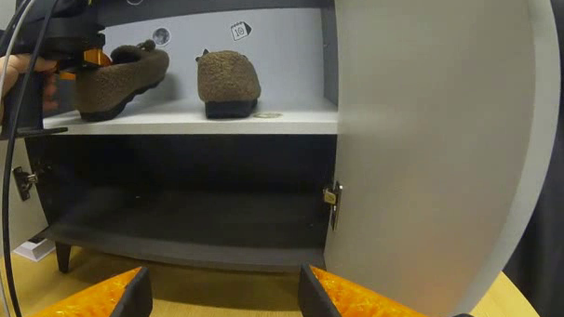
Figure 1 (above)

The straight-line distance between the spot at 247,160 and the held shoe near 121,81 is 30.4 centimeters.
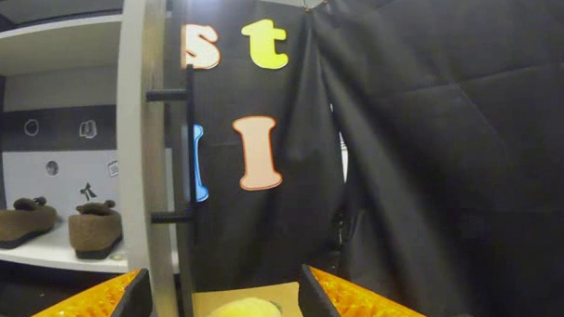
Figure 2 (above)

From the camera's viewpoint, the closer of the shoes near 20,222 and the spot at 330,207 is the shoes near 20,222.
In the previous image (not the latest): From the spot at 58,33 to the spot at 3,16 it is 19.7 centimeters.
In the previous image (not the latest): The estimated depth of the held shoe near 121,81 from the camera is 34.7 centimeters.
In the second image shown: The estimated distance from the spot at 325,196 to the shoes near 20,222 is 98.5 centimeters.
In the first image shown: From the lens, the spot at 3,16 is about 23.8 centimeters away.
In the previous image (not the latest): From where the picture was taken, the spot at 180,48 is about 54.1 centimeters away.
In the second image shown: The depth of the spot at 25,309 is 37.0 centimeters.
